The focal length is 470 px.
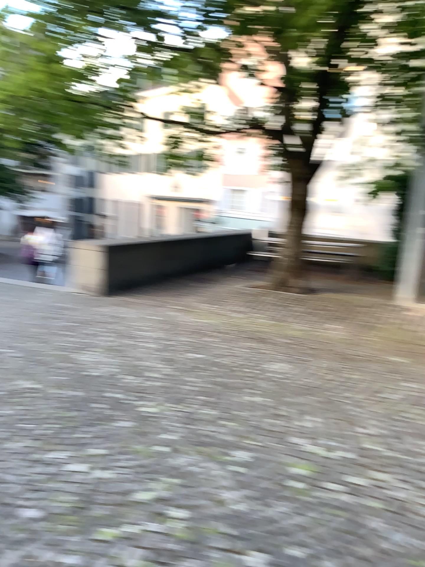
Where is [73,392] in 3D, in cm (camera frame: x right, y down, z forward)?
(-102, 85, 346)

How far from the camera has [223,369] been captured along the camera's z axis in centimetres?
407

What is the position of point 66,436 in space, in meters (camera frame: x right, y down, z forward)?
(-0.85, 0.93, 2.74)

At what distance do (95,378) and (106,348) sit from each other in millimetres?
940

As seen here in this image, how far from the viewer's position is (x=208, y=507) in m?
2.07

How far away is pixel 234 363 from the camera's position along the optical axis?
168 inches

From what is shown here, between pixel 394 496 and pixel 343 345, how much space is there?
9.20 feet

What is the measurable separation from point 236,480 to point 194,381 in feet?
4.99

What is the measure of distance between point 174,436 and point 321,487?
91 cm

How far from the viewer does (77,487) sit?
7.25 ft

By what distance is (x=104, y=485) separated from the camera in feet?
7.31

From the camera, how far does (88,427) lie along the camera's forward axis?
2867 millimetres

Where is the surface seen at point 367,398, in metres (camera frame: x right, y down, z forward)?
(1.14, 0.89, 3.44)

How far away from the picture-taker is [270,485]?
2260 mm

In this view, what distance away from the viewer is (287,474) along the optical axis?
2361 mm

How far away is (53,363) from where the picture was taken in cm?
415

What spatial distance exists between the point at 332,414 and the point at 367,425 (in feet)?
0.81
